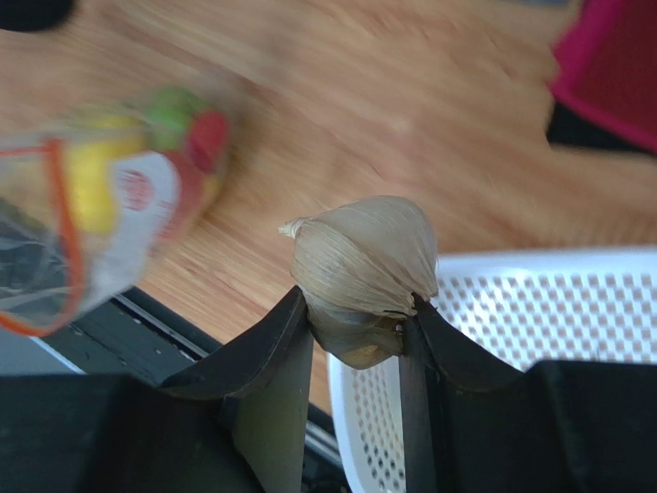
The distance from the camera to point (560, 347) comes out to 14.2 inches.
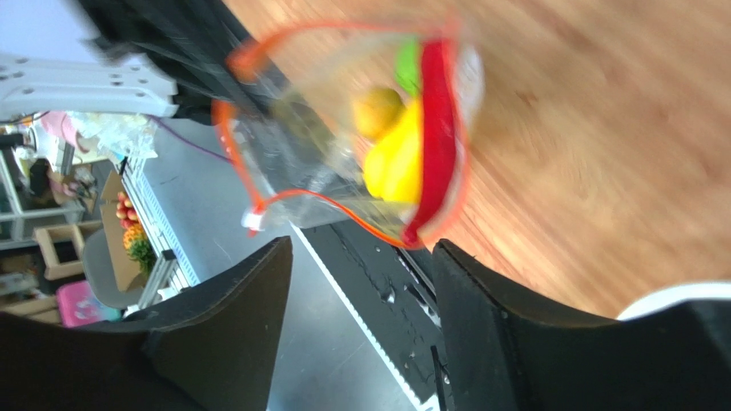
The distance from the camera to point (25, 308) comes out to 122.0 inches.
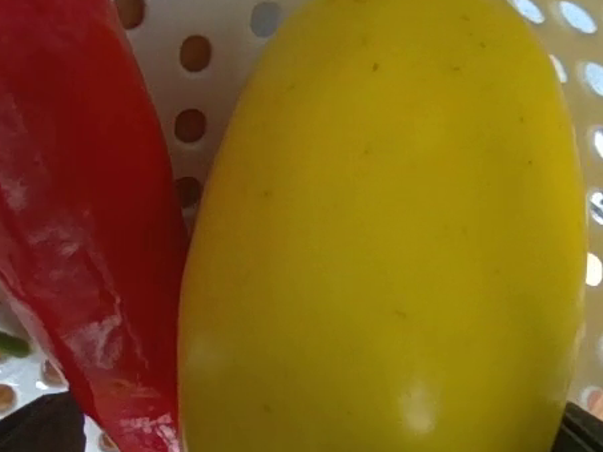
The distance from the camera to point (160, 392) comes out to 4.9 inches.
